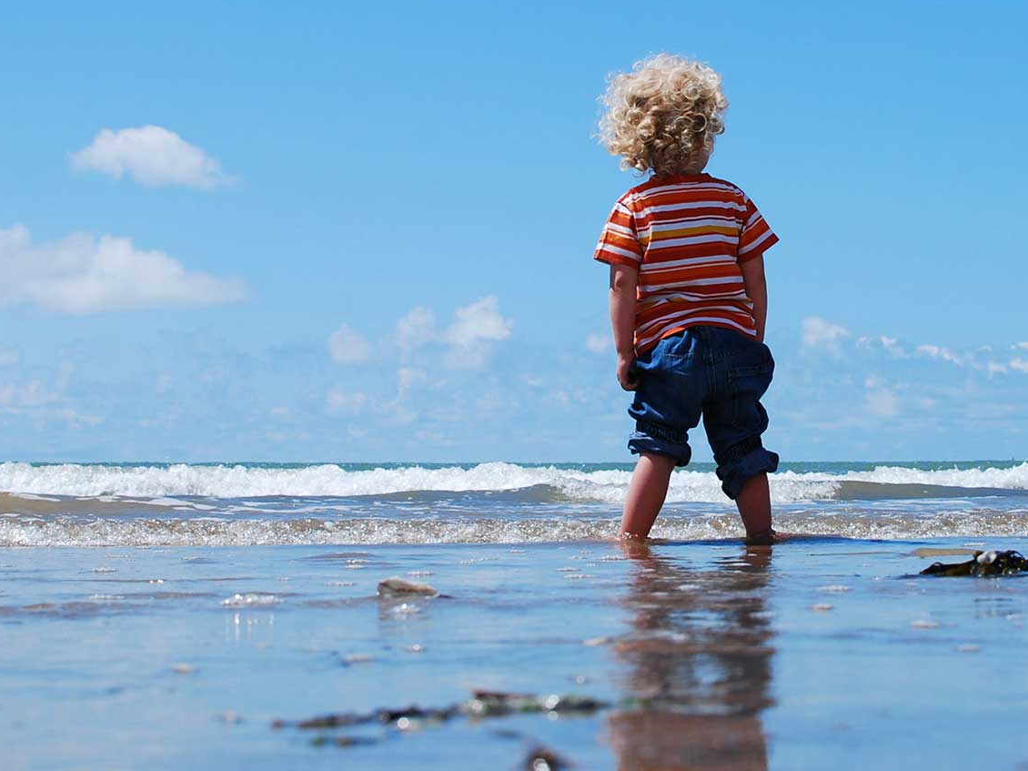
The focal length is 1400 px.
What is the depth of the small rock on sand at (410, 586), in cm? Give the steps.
Edges: (376, 589), (435, 589)
Actual size ≈ 14.3 cm
Apparent size = 435 - 376 = 59 px
Distance = focal length × actual size / apparent size = 1400 × 14.3 / 59 = 339.3 cm
